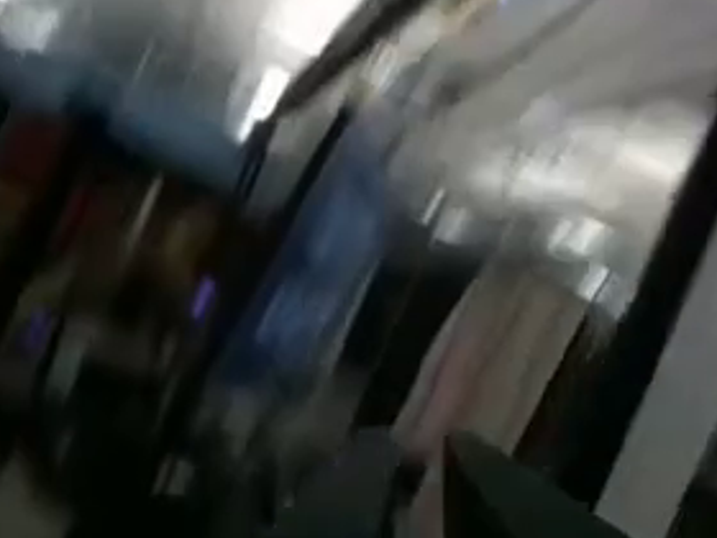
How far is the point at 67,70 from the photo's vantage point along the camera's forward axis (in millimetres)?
3776

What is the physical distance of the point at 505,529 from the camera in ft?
0.24

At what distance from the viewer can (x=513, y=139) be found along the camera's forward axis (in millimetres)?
3488

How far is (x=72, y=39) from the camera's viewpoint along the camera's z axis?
3744 mm

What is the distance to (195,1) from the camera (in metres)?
3.70

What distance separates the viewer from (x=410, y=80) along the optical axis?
345.7 centimetres

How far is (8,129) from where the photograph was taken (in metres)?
3.81

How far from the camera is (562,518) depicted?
0.08m

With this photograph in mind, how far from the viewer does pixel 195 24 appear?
3.71m
